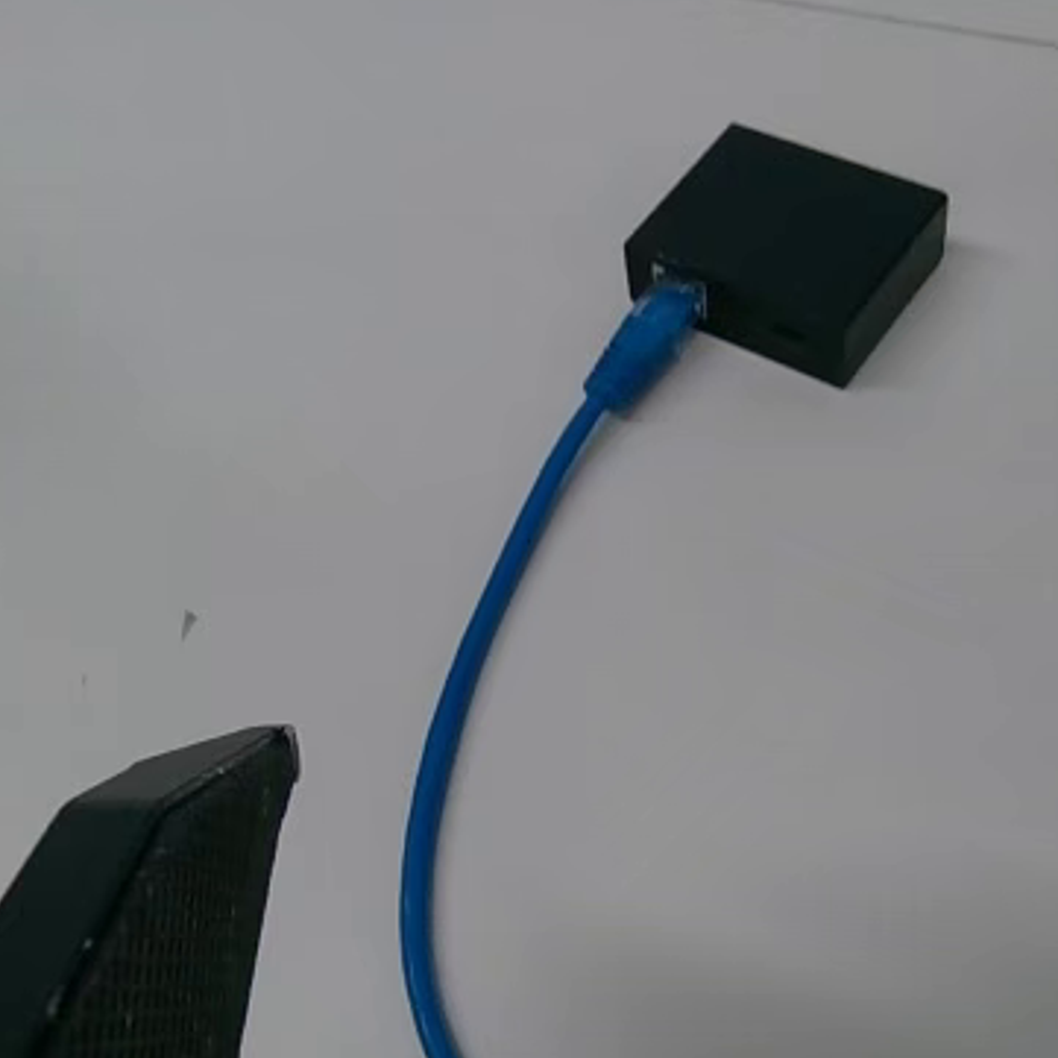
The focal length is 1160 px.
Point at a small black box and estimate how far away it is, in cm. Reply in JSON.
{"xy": [810, 247], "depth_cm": 25.7}
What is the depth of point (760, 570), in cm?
24.3
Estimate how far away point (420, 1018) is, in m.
0.20
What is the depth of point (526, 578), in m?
0.25
